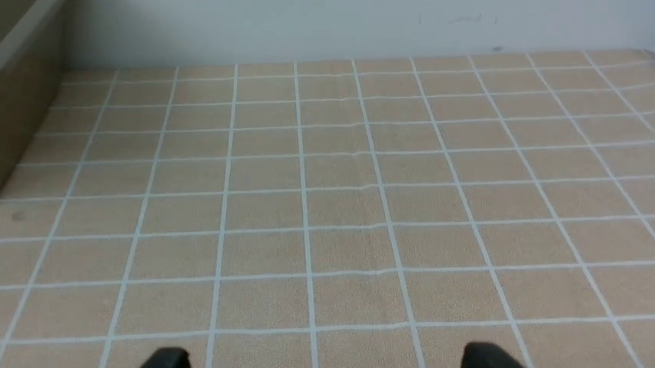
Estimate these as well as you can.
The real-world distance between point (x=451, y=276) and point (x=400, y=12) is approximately 28 cm.
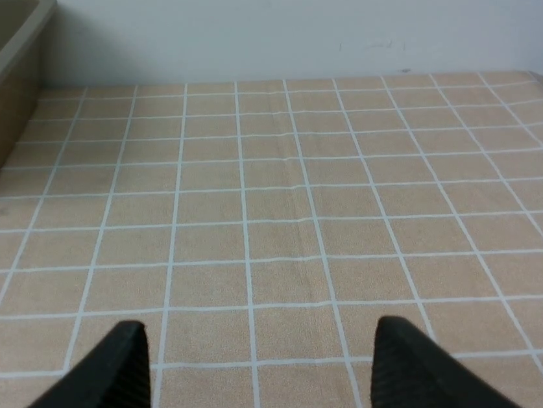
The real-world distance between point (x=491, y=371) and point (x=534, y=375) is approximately 2 cm.
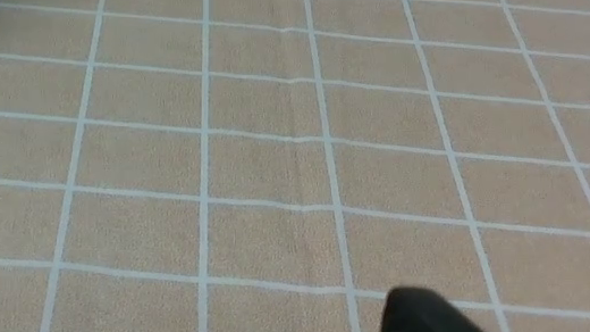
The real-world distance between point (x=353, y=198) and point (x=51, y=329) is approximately 12 cm.
